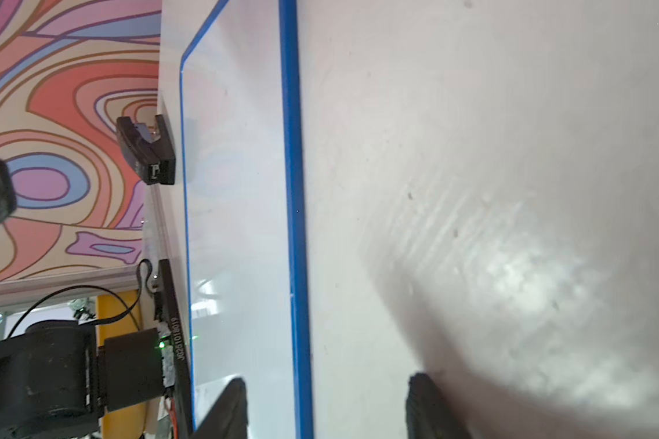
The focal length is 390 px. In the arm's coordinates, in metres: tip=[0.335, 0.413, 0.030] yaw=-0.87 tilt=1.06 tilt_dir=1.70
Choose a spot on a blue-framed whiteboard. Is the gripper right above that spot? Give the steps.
Blue-framed whiteboard: pixel (237, 83)
Spot straight below the gripper: (402, 375)
Offset right in the picture ≈ -0.123 m
Offset up in the picture ≈ 0.099 m
Picture right, in the arm's axes = (cos(yaw), sin(yaw)) = (cos(-0.87), sin(-0.87)) = (0.645, -0.764)
Picture up, in the arm's axes = (-sin(yaw), cos(yaw)) = (0.764, 0.645)
Move = offset right × picture right + offset up × picture up = -0.123 × (0.645, -0.764) + 0.099 × (0.764, 0.645) = (-0.004, 0.158) m
Goal = tip + move = (0.335, 0.413) + (-0.004, 0.158) = (0.331, 0.571) m
Length of the move = √((-0.004)² + 0.158²) = 0.158 m
Lined up (within 0.02 m)? 0.158 ≥ 0.02, so no
